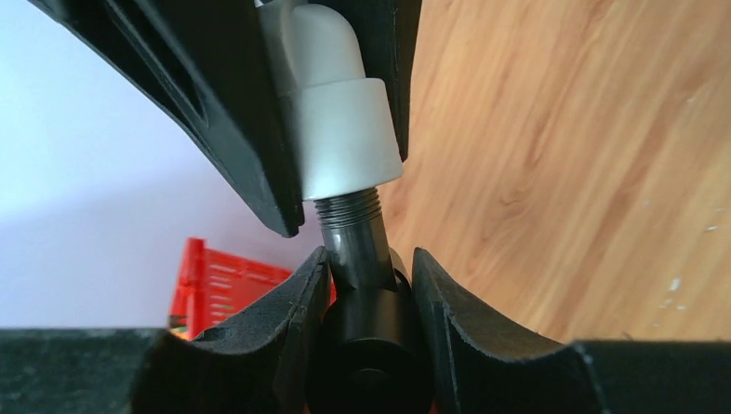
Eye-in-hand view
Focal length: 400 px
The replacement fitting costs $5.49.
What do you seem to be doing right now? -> Possibly joining or separating pipe-like parts.
Please give distance of pixel [384, 62] from the white elbow fitting at [333, 119]. -> Looks like 1.2 inches.
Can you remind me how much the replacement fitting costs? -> $5.49
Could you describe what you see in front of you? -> Black gripper fingers are around a rounded white fitting on a dark threaded piece, with a wood-grain surface, a pale area and a blurry red container behind.
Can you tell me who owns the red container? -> No, I can't tell from the photo.
